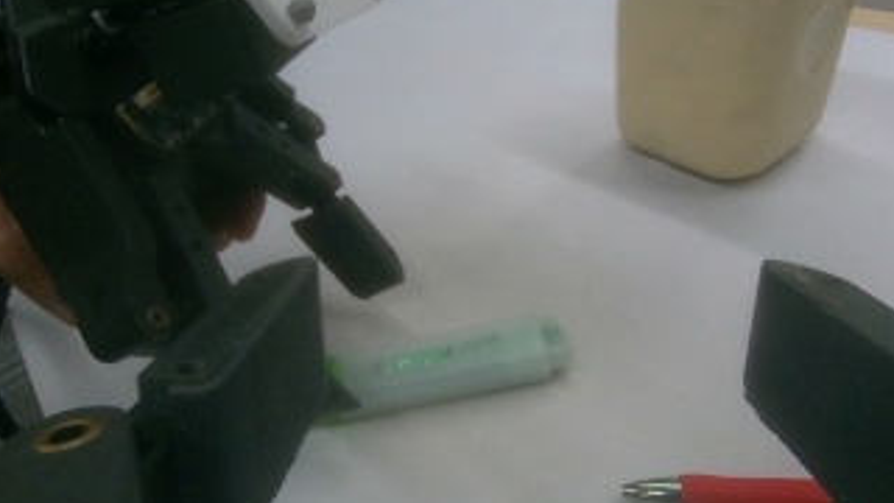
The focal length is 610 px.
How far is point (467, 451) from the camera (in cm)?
19.8
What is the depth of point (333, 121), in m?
0.392
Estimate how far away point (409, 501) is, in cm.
18.7
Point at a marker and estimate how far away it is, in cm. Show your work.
Position in the image: (504, 356)
Edges: (345, 388), (566, 342)
Apparent size = sqrt((566 - 345)^2 + (388 - 342)^2) = 226 px
True size: about 7.8 cm
Distance from the camera = focal length * true size / apparent size = 610 * 7.8 / 226 = 21.1 cm
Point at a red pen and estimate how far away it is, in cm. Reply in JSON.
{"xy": [708, 496], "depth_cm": 16.8}
